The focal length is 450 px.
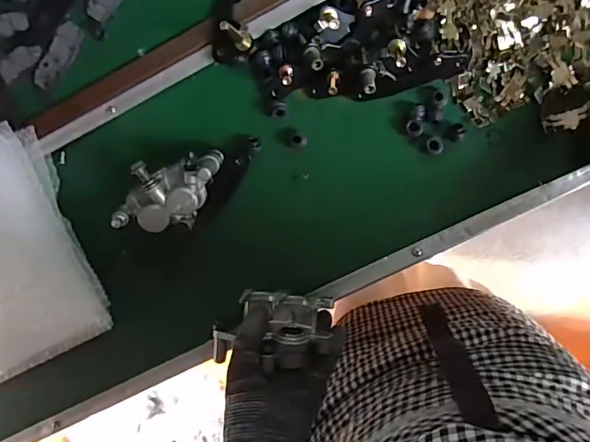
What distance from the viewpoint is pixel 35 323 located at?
47.3 centimetres

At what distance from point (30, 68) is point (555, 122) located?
1.748ft

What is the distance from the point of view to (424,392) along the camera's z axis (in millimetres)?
387

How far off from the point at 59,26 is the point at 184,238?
0.840 feet

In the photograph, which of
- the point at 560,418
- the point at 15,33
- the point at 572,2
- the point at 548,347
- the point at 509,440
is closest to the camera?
the point at 509,440

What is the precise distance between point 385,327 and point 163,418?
0.679 m

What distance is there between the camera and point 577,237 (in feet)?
3.510

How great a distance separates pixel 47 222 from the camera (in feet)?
1.556

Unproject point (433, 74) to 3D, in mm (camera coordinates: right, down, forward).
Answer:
(132, -139, 404)

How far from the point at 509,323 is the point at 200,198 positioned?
1.265ft

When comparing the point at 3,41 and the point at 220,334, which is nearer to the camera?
the point at 220,334

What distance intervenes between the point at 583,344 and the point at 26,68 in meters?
1.272

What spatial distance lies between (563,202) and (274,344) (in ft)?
3.187

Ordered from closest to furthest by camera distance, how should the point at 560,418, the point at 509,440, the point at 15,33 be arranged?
the point at 509,440 → the point at 560,418 → the point at 15,33

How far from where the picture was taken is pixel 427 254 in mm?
436

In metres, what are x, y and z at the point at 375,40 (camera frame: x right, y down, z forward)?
(0.080, -0.175, 0.421)

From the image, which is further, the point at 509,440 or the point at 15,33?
the point at 15,33

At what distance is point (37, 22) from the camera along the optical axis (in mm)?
497

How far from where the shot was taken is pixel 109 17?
0.477 m

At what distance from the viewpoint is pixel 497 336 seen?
0.488m

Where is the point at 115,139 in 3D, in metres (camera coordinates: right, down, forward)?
(-0.180, -0.085, 0.490)

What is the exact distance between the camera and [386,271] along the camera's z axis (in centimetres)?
44.6

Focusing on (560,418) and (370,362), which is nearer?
(560,418)
